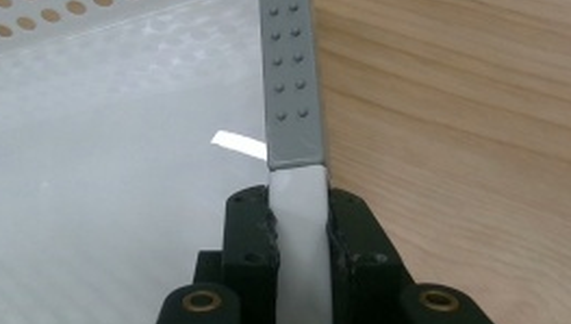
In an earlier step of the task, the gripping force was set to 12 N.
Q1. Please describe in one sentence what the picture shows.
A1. A black gripper is holding a long object with a studded grey section and a plain white section, above a white surface on the left and a wood-grain surface on the right.

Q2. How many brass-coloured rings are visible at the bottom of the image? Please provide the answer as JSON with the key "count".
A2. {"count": 2}

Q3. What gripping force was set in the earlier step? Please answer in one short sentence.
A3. The gripping force was set to 12 N.

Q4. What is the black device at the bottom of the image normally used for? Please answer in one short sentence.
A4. It is normally used for grasping and holding objects.

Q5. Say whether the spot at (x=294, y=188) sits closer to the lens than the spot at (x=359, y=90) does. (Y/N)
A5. Y.

